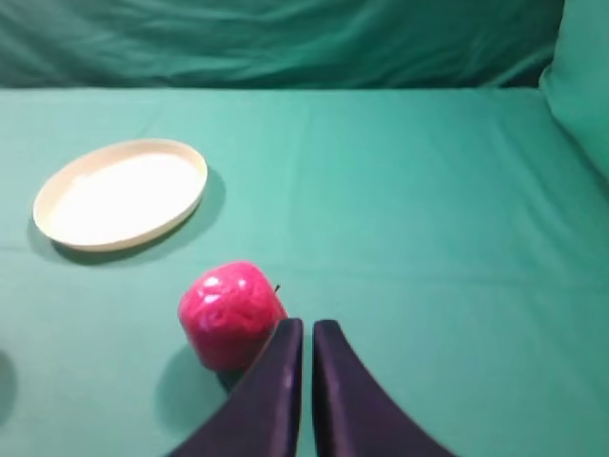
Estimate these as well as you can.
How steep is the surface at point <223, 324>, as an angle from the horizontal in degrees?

46

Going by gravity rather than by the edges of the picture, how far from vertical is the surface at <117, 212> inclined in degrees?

90

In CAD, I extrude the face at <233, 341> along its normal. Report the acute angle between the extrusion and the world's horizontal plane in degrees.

21

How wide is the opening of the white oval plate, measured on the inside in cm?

18

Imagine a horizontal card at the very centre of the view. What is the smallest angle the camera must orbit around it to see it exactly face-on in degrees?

47

